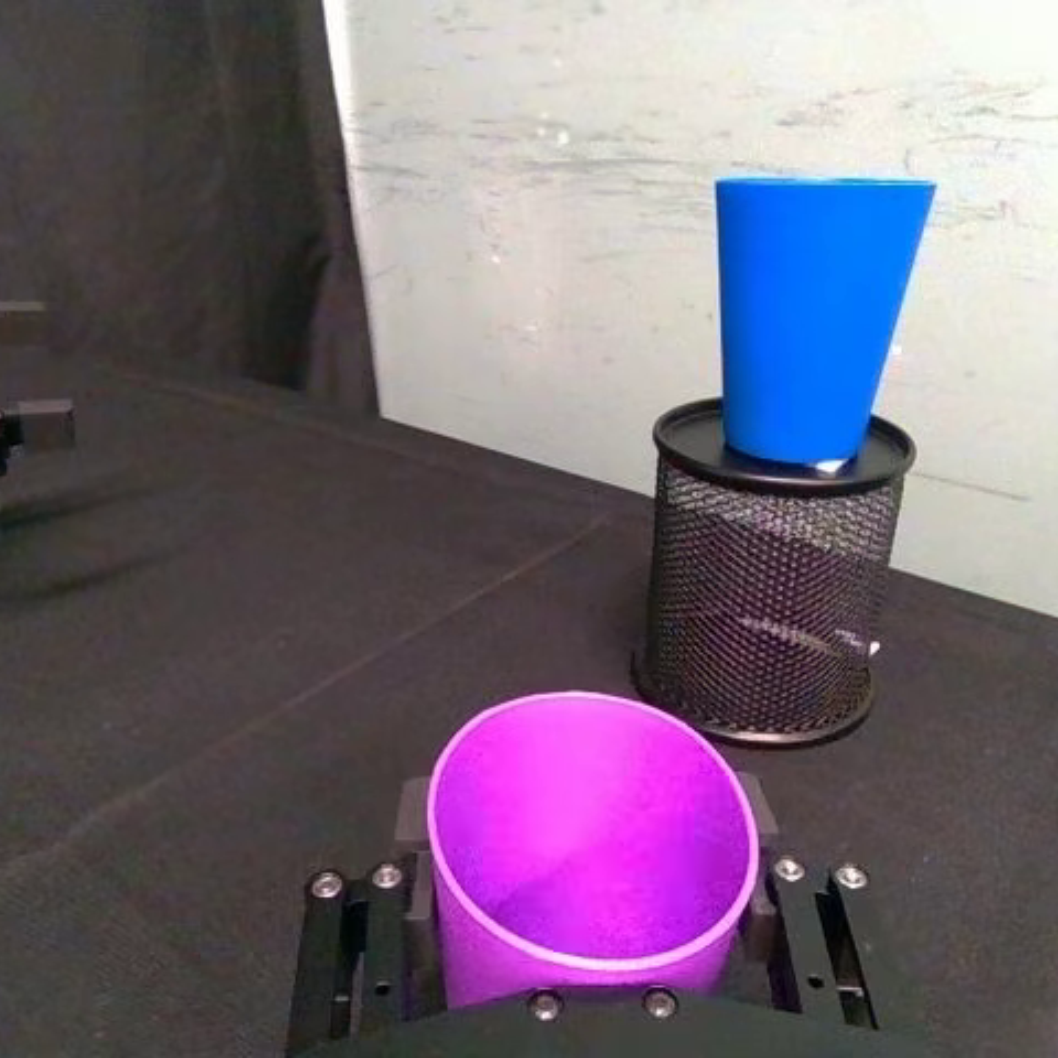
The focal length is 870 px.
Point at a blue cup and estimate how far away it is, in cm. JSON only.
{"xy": [814, 252], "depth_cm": 24.0}
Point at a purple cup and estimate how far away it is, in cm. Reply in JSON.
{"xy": [594, 836], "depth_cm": 16.6}
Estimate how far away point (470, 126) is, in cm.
84.6
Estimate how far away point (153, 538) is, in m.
0.448
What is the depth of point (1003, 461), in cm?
61.6
